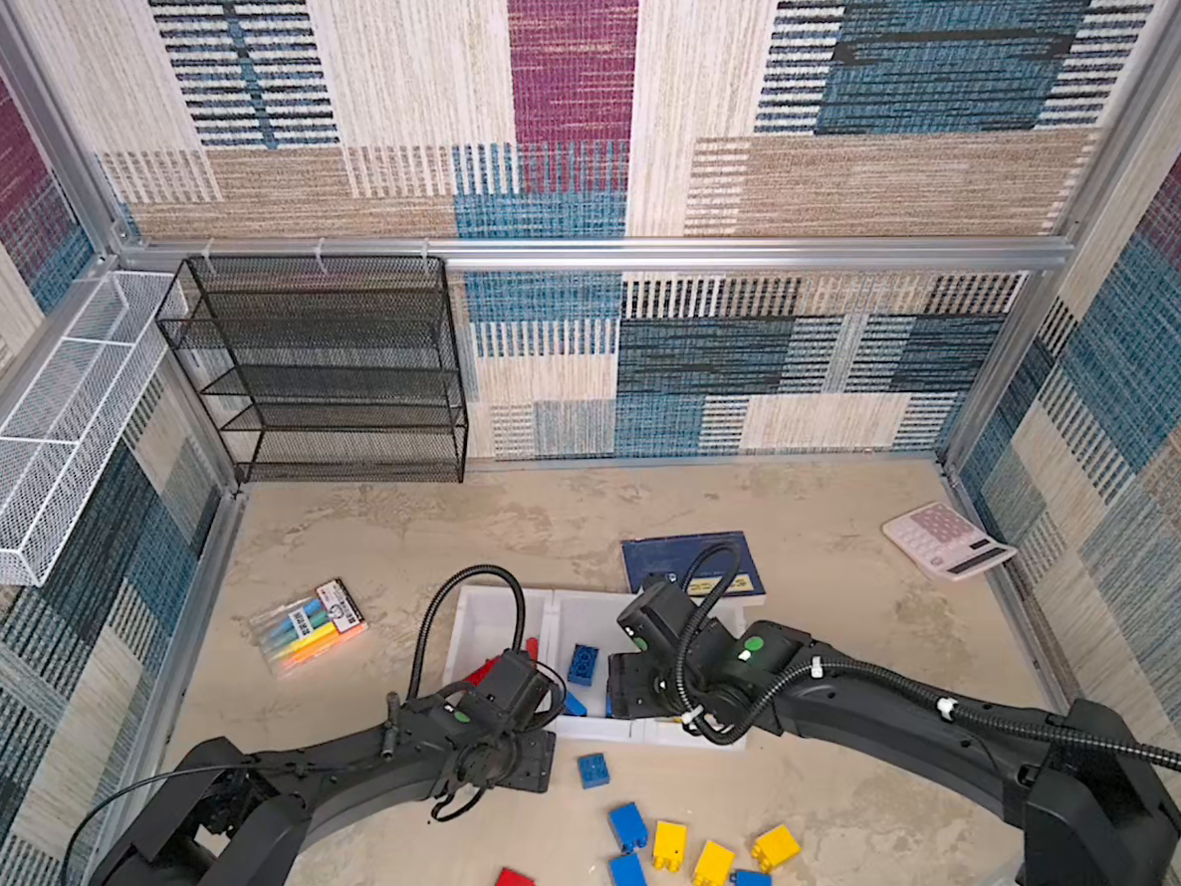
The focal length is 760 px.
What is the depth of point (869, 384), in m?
1.16
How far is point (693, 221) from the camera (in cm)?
95.5
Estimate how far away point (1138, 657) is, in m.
0.88
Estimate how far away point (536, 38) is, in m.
0.78
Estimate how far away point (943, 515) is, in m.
1.14
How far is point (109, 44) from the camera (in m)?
0.78
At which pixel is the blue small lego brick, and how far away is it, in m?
(593, 769), 0.893 m
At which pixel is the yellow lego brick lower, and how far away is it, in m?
(714, 865), 0.815 m
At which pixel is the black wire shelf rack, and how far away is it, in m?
(302, 366), 1.112 m
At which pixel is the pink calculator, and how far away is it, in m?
(956, 548), 1.088 m
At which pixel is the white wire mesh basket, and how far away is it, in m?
(5, 516), 0.718 m
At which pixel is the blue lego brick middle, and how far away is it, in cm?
(626, 821), 84.9 cm
